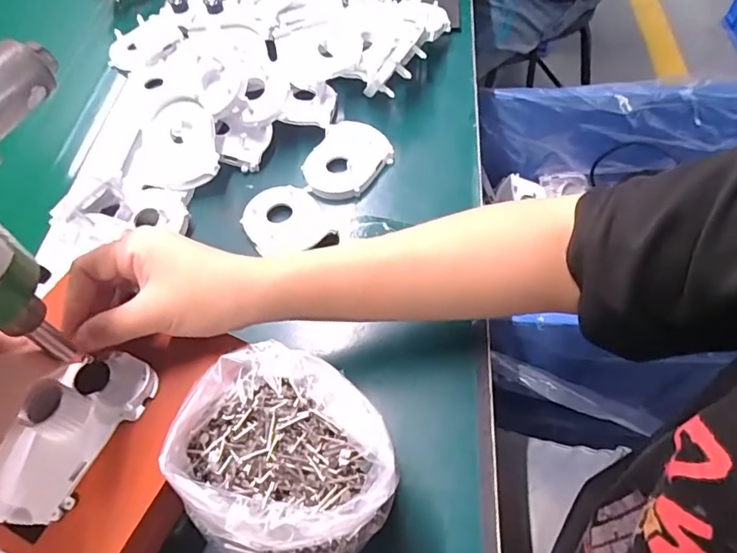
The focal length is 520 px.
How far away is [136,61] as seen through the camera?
0.589 metres

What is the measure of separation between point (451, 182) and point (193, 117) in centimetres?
24.3

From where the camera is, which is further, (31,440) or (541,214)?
(541,214)

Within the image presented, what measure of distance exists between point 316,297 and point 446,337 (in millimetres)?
126

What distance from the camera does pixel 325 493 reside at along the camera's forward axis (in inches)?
10.12

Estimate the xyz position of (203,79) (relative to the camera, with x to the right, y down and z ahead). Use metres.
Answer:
(-0.150, -0.179, 0.472)

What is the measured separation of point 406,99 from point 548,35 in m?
0.655

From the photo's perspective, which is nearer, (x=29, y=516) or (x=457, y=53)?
(x=29, y=516)

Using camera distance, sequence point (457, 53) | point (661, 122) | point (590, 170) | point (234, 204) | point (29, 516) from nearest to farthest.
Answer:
point (29, 516)
point (234, 204)
point (457, 53)
point (661, 122)
point (590, 170)

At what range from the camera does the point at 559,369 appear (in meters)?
0.617

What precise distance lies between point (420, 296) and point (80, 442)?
213 mm

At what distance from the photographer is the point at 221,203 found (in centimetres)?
47.8

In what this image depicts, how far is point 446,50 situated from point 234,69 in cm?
24.7

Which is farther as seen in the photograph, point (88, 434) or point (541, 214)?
point (541, 214)

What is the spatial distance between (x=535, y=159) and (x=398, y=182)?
451mm

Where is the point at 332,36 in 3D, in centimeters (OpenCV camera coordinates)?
(-3.7, -24.8, 53.6)

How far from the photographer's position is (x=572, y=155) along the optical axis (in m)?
0.818

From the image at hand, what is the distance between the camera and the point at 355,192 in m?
0.464

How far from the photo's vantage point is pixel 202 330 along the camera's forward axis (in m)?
0.298

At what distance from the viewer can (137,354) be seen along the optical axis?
1.019 ft

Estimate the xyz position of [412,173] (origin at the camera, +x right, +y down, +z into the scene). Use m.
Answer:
(0.041, -0.096, 0.483)

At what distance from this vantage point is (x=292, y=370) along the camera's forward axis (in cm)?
28.9

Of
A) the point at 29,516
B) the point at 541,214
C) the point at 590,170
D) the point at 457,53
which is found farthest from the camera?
the point at 590,170
